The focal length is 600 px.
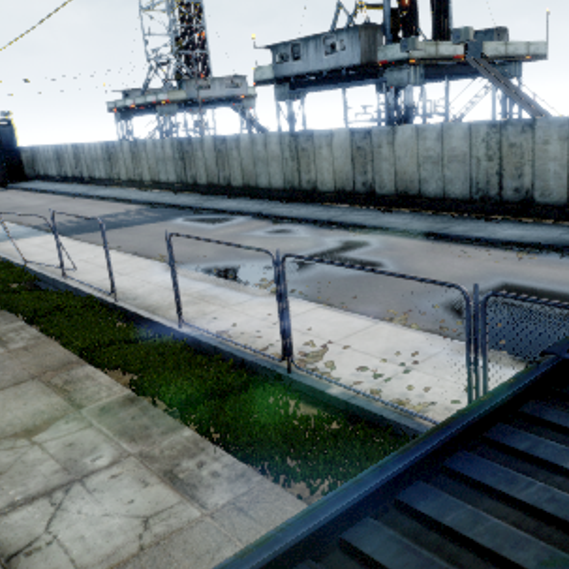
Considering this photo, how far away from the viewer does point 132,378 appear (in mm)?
11128

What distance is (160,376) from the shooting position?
35.8 feet

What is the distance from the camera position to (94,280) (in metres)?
18.3

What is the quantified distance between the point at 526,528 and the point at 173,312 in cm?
1284

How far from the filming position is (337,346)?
11.4 meters

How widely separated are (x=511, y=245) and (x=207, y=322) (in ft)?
32.8

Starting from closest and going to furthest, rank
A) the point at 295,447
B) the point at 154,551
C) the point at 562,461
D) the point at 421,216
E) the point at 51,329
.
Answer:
1. the point at 562,461
2. the point at 154,551
3. the point at 295,447
4. the point at 51,329
5. the point at 421,216

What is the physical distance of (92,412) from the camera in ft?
32.2

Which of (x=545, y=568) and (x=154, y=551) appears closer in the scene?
(x=545, y=568)

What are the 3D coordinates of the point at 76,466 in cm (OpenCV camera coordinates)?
(-283, 247, 828)

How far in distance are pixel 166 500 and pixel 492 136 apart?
18028 millimetres

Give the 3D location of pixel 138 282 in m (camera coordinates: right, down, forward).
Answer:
(-4.24, -0.06, 17.56)

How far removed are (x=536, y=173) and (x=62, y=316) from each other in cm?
1556

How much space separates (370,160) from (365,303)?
12.8 meters

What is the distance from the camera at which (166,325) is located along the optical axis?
44.7 ft

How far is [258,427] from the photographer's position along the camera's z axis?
879cm

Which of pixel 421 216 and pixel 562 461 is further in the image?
pixel 421 216

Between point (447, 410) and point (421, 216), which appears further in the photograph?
point (421, 216)

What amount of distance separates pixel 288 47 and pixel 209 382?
2704cm

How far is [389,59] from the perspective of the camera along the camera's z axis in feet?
96.7

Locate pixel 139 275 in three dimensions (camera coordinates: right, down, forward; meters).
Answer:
(-4.39, -0.29, 18.40)

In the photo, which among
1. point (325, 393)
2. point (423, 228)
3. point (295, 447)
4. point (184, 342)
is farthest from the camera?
point (423, 228)

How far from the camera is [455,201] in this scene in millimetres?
22866
